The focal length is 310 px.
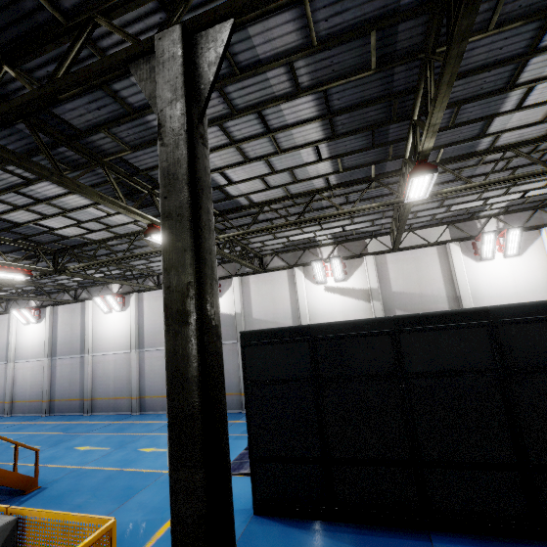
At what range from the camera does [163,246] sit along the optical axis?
3158mm

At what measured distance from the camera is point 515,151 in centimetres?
938

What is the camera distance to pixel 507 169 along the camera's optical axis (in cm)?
1106

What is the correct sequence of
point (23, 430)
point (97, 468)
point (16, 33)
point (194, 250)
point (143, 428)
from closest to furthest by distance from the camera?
point (194, 250) < point (16, 33) < point (97, 468) < point (143, 428) < point (23, 430)

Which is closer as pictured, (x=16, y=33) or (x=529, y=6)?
(x=16, y=33)

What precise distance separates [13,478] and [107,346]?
1268 centimetres

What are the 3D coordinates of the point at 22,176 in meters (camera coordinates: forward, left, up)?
(8.14, 6.76, 2.60)

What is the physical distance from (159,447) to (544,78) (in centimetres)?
1720

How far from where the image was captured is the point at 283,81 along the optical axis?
6077 mm

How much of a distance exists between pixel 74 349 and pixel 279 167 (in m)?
21.9

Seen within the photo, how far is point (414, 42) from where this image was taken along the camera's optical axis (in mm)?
5572

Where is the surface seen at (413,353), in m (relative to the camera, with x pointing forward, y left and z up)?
(7.45, -3.24, -1.87)

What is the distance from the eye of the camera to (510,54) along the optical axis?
6100 millimetres

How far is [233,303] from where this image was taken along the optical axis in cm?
1954

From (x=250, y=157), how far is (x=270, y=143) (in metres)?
0.77

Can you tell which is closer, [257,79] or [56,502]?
[257,79]

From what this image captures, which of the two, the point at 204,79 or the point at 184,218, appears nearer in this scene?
the point at 184,218

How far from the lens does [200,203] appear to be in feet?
10.6

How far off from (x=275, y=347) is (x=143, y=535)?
17.6 ft

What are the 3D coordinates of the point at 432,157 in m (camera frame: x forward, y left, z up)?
(9.70, -4.81, 3.56)

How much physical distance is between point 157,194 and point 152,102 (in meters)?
6.52

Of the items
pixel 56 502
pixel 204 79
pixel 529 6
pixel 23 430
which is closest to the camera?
pixel 204 79

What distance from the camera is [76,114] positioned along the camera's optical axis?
6.27m
